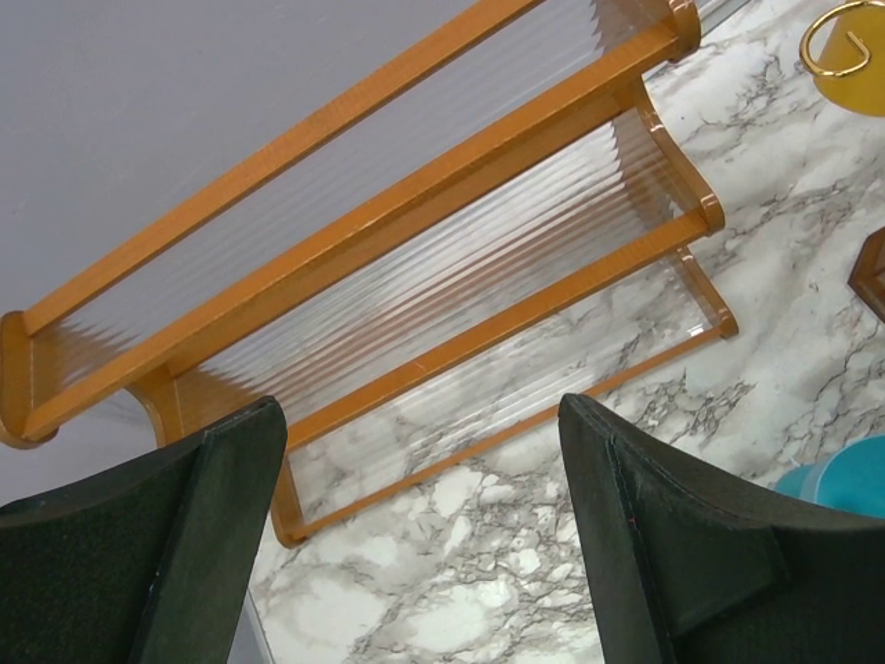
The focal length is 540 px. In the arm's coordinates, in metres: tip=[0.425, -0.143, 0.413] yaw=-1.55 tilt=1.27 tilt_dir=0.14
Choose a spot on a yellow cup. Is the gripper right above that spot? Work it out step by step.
Yellow cup: pixel (849, 68)
Going straight down, the gripper lands at: (597, 504)
Offset right in the picture ≈ 0.176 m
Offset up in the picture ≈ 0.185 m
Picture right, in the arm's axes = (cos(yaw), sin(yaw)) = (cos(-1.55), sin(-1.55)) = (0.021, -1.000)
Picture up, in the arm's axes = (-sin(yaw), cos(yaw)) = (1.000, 0.021)
Move = offset right × picture right + offset up × picture up = 0.176 × (0.021, -1.000) + 0.185 × (1.000, 0.021) = (0.189, -0.172) m
New position = tip + move = (0.425, -0.143) + (0.189, -0.172) = (0.614, -0.315) m
Distance to move = √(0.189² + (-0.172)²) = 0.256 m
Lined up (within 0.02 m)? 0.256 ≥ 0.02, so no
